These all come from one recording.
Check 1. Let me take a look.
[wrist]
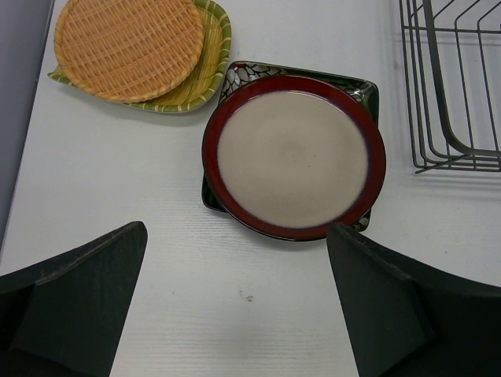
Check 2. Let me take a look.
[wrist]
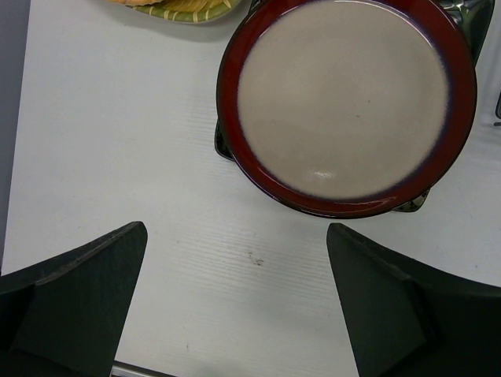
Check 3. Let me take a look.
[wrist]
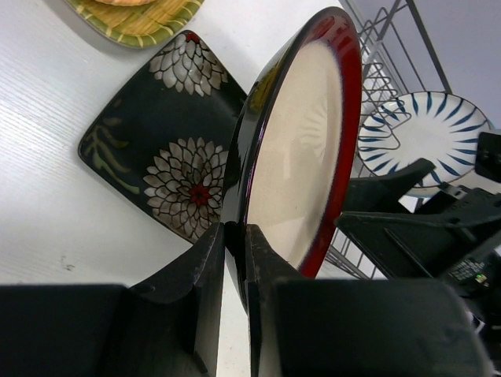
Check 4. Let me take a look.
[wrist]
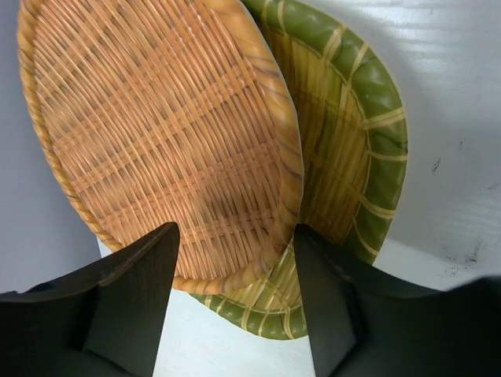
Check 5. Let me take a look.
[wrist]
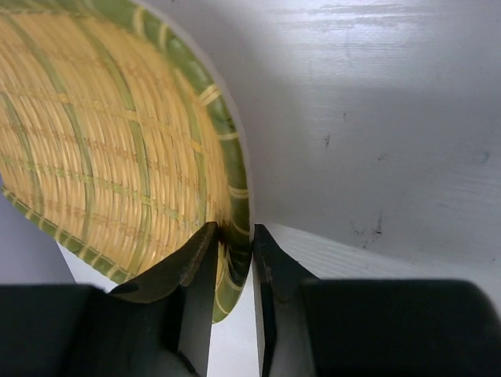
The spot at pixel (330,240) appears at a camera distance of 147 millimeters.
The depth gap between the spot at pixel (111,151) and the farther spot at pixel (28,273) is 160 millimeters.
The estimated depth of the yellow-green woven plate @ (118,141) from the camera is 169 millimeters.
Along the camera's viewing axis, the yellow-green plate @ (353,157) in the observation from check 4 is 114 millimeters out.
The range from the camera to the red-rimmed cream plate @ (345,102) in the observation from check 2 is 260 millimeters.
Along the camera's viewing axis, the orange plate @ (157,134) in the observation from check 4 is 158 millimeters out.
